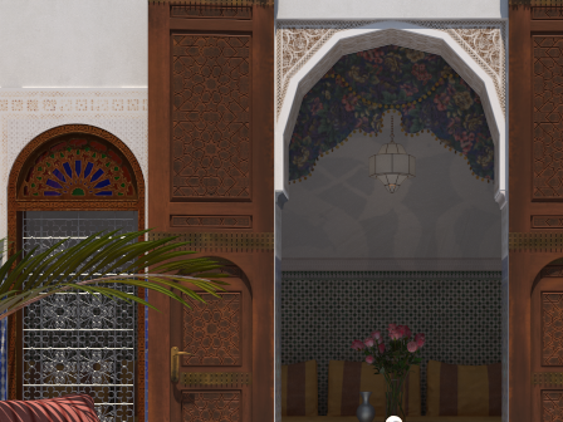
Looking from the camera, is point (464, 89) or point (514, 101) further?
point (464, 89)

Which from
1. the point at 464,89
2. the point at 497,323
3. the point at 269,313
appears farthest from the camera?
the point at 497,323

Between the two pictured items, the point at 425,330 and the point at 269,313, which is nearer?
the point at 269,313

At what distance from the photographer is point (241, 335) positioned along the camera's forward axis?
5089 mm

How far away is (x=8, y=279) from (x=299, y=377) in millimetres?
3052

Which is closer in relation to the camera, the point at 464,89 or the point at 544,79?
the point at 544,79

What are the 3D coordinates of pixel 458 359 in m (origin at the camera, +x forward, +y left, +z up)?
(7.29, -1.19, -1.00)

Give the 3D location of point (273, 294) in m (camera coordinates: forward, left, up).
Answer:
(5.09, 0.04, -0.39)

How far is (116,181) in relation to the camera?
5319 mm

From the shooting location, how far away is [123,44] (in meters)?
5.39

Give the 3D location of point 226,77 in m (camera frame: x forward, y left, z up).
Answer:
(5.23, 0.24, 0.60)

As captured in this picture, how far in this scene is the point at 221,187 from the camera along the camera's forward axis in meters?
5.16

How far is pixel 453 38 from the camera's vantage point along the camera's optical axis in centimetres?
523

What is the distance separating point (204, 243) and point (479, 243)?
9.23 ft

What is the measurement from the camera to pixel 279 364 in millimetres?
5303

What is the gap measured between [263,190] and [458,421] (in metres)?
2.28

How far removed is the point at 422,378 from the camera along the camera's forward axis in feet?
23.9

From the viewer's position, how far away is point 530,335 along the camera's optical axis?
4951 millimetres

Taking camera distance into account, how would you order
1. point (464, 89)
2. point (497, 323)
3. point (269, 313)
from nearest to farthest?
point (269, 313), point (464, 89), point (497, 323)

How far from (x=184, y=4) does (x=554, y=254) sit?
6.72ft

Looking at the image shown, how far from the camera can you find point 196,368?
506cm

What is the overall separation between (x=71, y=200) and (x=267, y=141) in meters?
0.96

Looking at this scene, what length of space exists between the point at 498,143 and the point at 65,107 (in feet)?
6.66
